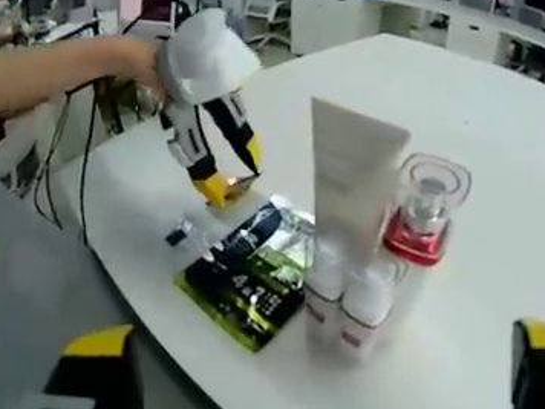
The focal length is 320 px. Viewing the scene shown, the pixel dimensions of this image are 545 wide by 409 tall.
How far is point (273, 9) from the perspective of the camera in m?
2.877

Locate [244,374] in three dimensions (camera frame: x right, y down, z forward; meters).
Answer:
(-0.027, 0.137, 0.235)

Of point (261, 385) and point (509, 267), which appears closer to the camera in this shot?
point (261, 385)

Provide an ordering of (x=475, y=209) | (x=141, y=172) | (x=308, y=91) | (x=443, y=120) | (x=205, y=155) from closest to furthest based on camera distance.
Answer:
1. (x=205, y=155)
2. (x=475, y=209)
3. (x=141, y=172)
4. (x=443, y=120)
5. (x=308, y=91)

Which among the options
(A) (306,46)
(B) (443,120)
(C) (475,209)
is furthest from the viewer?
(A) (306,46)

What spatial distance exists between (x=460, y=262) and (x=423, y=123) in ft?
1.017

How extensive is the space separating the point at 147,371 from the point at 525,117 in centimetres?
80.5

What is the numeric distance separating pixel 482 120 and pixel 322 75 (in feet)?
1.216

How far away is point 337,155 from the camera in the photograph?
175mm

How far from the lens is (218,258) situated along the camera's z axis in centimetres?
32.4

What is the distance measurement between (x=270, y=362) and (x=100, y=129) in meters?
1.934

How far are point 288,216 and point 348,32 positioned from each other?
2613 mm

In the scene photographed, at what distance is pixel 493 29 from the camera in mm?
1578

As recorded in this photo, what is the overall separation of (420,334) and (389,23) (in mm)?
3136

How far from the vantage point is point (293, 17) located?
8.972ft

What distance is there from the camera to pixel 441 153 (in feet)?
1.433

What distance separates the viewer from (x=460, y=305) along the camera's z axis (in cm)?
25.6

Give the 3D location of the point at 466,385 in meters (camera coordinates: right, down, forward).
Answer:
(0.151, 0.154, 0.199)

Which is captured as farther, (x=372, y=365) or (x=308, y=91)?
(x=308, y=91)

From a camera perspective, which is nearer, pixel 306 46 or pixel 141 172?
pixel 141 172

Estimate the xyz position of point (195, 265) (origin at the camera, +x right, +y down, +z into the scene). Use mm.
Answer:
(-80, 62, 320)

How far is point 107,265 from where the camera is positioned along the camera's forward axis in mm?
326

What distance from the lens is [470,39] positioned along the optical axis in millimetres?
1726
